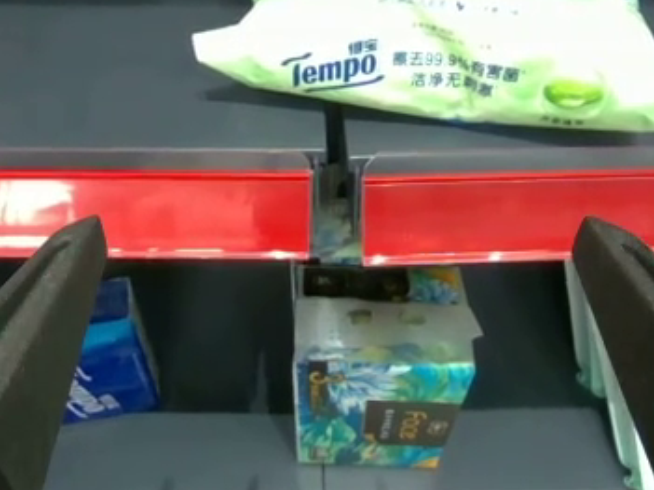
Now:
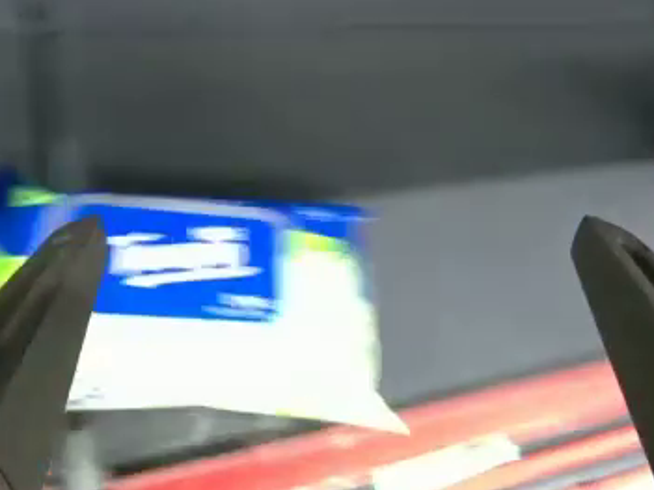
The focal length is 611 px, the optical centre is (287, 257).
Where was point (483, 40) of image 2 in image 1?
out of view
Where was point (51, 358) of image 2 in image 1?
on the gripper
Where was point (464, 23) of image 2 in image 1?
out of view
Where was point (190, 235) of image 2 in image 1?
out of view
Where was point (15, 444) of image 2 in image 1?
on the gripper
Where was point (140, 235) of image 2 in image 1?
out of view
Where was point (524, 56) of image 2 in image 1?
out of view
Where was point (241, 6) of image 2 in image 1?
out of view
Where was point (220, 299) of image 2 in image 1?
out of view
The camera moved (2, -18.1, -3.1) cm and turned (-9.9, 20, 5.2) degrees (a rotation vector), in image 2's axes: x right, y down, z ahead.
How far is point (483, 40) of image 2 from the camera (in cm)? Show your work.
In image 1: out of view, so can't triangulate
Estimated depth ≈ 50.1 cm
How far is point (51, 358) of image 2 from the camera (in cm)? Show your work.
In image 1: it moves with the camera, so can't triangulate
Estimated depth ≈ 9.6 cm
